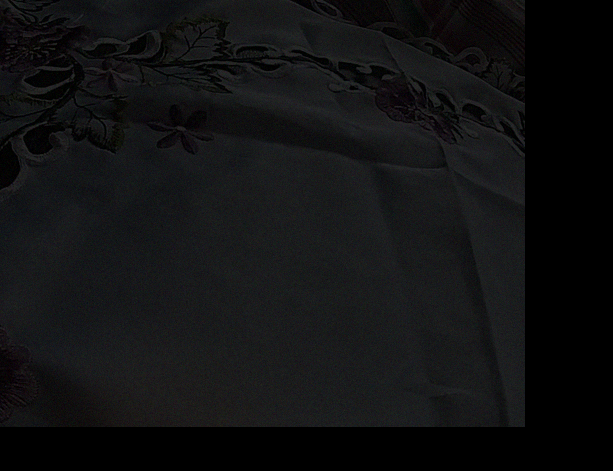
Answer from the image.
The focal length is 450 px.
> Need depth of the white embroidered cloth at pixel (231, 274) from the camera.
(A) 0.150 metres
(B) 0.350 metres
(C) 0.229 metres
(A) 0.150 metres
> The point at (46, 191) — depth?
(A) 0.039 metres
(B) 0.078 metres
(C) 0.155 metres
(C) 0.155 metres
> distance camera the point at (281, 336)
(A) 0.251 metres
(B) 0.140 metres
(B) 0.140 metres
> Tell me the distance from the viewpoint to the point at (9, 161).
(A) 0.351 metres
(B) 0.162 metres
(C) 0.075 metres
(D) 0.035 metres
(B) 0.162 metres
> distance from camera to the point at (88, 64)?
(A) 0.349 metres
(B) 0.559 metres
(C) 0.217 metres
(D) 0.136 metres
(C) 0.217 metres
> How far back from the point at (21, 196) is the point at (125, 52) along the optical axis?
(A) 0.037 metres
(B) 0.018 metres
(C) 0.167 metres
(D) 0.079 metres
(D) 0.079 metres
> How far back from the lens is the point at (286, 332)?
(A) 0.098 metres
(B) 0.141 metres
(B) 0.141 metres
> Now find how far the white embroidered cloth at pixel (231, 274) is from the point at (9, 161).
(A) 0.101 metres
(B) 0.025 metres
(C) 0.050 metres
(A) 0.101 metres
